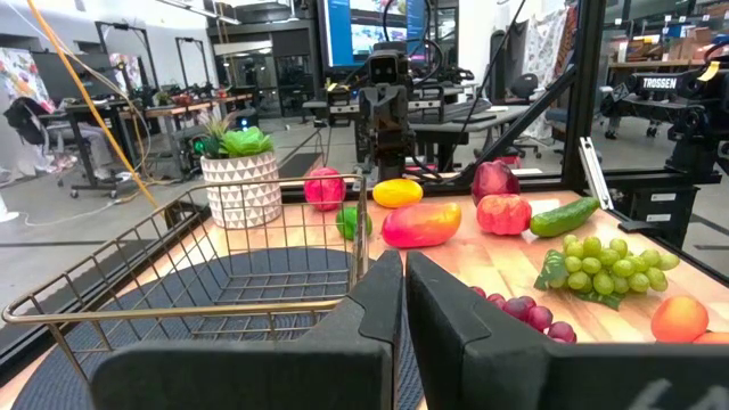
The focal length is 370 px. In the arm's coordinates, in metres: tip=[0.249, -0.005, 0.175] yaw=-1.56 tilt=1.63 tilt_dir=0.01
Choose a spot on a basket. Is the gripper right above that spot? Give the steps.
Basket: pixel (242, 285)
Where the gripper would land: below the picture
Error right in the picture ≈ -0.183 m
Error up in the picture ≈ 0.317 m
Picture right, in the arm's axes = (cos(yaw), sin(yaw)) = (cos(-1.56), sin(-1.56)) = (0.011, -1.000)
Picture up, in the arm's axes = (-sin(yaw), cos(yaw)) = (1.000, 0.011)
Move = error right * picture right + error up * picture up = -0.183 * (0.011, -1.000) + 0.317 * (1.000, 0.011) = (0.315, 0.186) m
Target = tip + move = (0.249, -0.005) + (0.315, 0.186) = (0.564, 0.181) m
Distance to move = sqrt(0.315^2 + 0.186^2) = 0.366 m
Lined up (within 0.02 m)? 0.366 >= 0.02, so no
